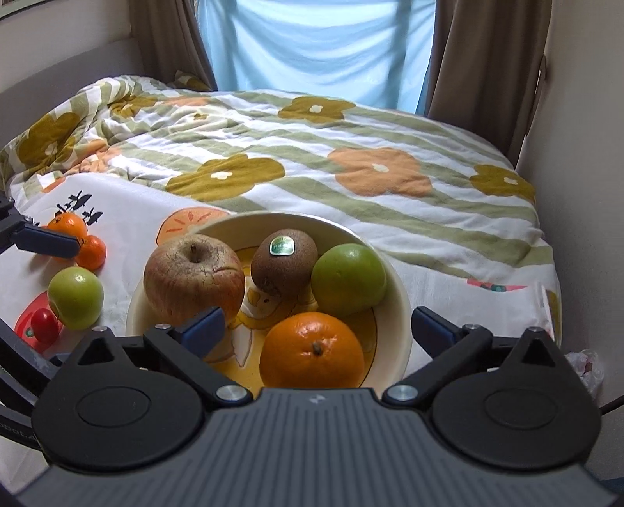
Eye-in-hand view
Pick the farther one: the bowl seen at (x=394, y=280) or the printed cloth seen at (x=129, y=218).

the printed cloth

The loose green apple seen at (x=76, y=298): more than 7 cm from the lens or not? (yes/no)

yes

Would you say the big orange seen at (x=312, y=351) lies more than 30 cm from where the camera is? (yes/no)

no

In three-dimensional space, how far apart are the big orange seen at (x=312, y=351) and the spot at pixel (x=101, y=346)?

approx. 8.9 cm

